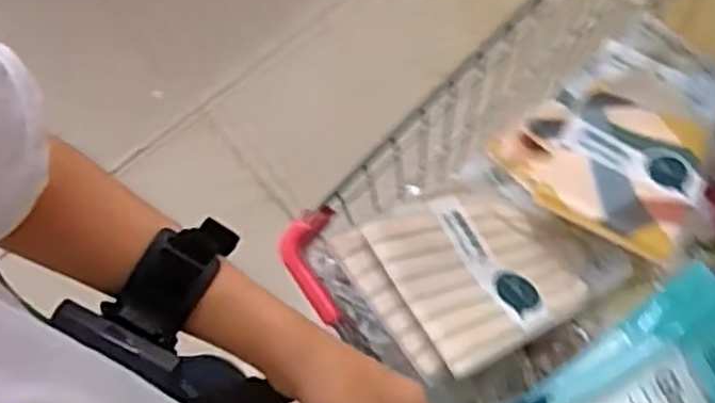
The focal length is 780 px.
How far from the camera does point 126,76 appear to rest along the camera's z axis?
1497mm

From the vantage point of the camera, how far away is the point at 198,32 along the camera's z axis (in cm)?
152.1

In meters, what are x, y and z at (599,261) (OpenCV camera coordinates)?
(0.240, 0.060, 0.774)

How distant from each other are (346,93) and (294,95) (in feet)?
0.328

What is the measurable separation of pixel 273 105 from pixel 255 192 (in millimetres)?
212

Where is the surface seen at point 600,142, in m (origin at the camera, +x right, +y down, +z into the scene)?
(0.249, -0.061, 0.798)

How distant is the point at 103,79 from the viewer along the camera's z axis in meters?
1.487

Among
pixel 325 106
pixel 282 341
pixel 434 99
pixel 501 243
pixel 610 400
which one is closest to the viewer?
pixel 282 341

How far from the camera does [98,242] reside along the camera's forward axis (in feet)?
1.376

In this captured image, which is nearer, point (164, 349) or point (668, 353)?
point (164, 349)

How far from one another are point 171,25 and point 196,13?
0.054m

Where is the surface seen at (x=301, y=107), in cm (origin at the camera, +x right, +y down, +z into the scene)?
(-10.8, -18.0, 149.3)

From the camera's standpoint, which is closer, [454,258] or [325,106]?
[454,258]

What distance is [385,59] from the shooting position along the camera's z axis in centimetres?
152.2

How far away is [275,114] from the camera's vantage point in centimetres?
149.0

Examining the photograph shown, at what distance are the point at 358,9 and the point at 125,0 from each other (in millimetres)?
450

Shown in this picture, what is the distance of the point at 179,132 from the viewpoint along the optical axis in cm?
147.6

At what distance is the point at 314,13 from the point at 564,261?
3.075 ft

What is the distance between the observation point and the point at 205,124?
4.868ft

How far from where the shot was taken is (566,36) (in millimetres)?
793

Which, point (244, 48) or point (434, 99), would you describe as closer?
point (434, 99)

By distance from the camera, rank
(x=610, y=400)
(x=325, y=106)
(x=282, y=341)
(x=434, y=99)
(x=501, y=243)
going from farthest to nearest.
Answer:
(x=325, y=106)
(x=501, y=243)
(x=434, y=99)
(x=610, y=400)
(x=282, y=341)

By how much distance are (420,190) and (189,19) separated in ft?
3.045
